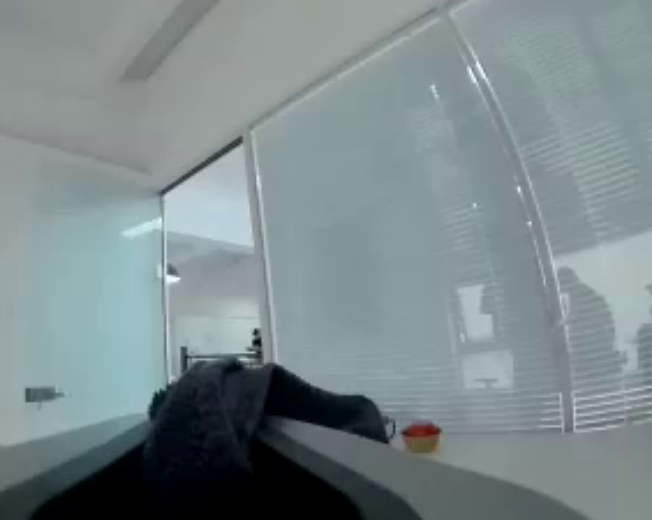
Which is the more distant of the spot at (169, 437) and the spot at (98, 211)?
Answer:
spot at (98, 211)
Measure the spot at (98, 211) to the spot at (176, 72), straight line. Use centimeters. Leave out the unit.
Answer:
125
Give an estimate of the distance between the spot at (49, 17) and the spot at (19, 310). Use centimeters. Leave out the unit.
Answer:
205
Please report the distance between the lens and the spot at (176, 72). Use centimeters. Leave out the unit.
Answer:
228
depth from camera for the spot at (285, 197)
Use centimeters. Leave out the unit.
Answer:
167
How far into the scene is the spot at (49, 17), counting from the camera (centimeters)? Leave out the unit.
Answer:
159
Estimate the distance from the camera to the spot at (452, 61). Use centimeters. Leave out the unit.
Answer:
128
